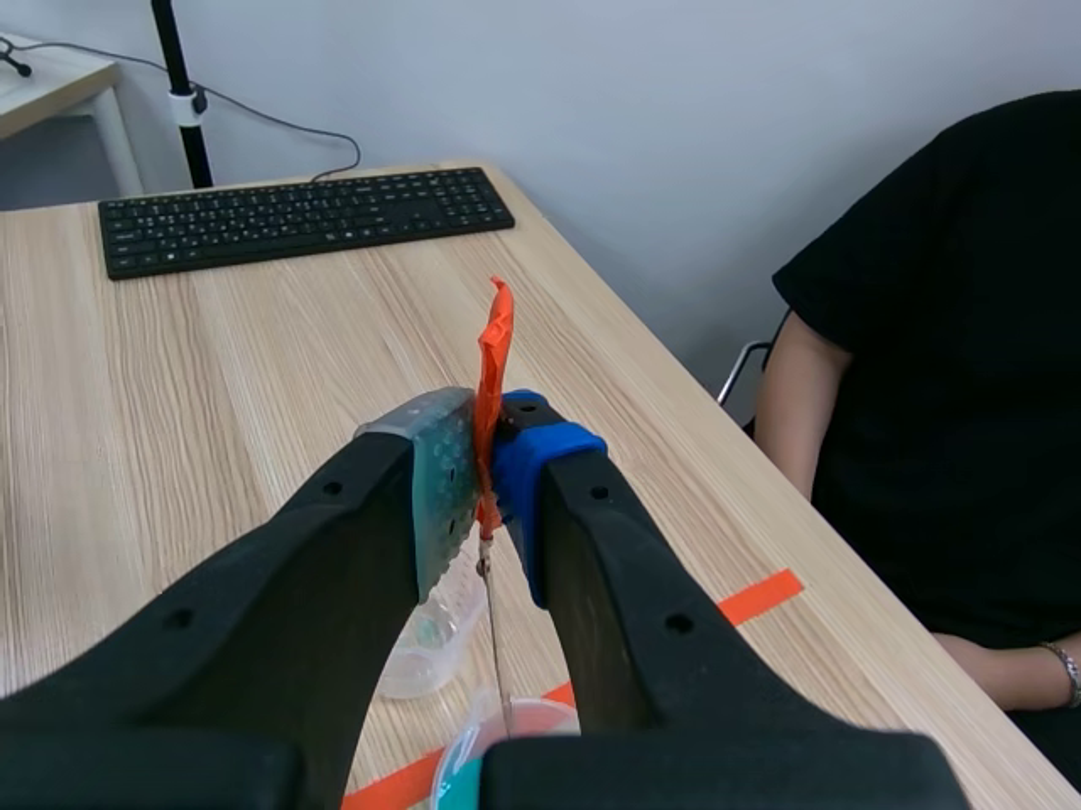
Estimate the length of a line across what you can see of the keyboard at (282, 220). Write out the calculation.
Actual span ~ 42.1 cm
Edge pixels: (103, 242), (499, 194)
Span in the image = sqrt((499 - 103)**2 + (242 - 194)**2) = 399 px
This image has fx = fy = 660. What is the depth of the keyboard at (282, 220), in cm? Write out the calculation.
Depth = focal length * actual span / span in the image = 660 * 42.1 / 399 = 69.6 cm
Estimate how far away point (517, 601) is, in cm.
46.0
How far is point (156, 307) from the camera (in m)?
0.601
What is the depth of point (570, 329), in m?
0.674
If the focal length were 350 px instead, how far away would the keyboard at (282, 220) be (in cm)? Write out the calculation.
Depth = focal length * actual span / span in the image = 350 * 42.1 / 399 = 36.9 cm
